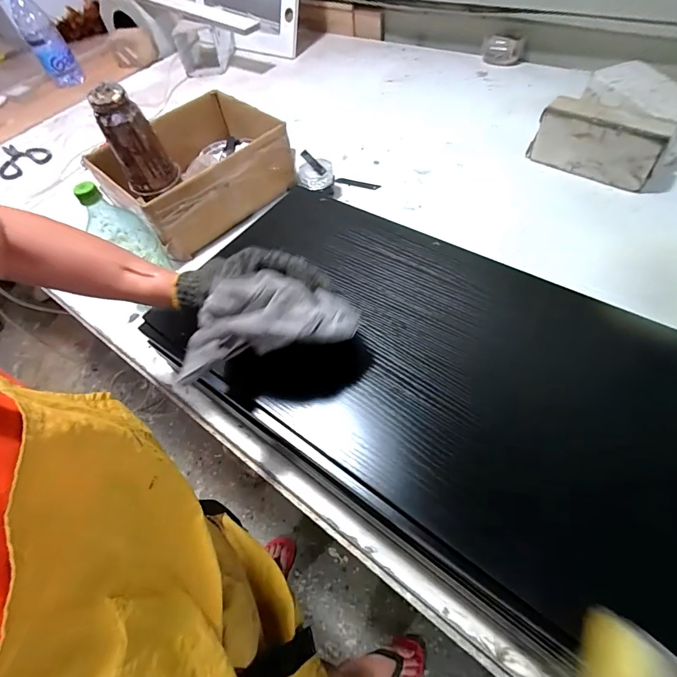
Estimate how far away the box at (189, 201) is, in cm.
75.5
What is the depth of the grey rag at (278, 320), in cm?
36.4
